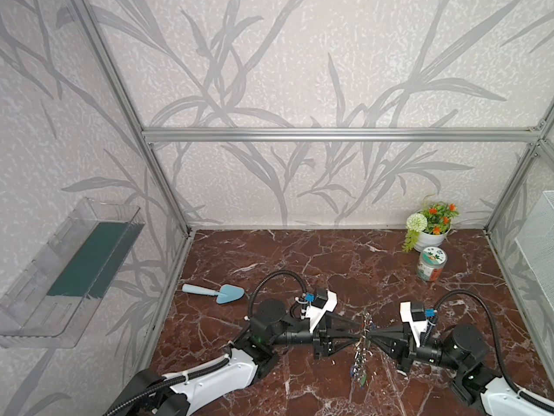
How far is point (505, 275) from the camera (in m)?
1.154
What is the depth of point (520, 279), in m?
1.123
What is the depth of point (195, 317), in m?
0.998
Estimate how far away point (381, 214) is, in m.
1.247
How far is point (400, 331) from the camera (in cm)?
68.6
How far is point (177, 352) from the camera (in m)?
0.924
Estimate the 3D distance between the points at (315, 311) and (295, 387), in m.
0.317
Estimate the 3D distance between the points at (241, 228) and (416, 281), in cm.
68.3
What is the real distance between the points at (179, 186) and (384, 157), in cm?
71.8
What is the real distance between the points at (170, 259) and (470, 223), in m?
1.173
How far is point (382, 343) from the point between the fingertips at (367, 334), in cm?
3.8
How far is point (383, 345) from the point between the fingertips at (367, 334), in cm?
4.3
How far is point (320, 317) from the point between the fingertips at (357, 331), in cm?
10.4
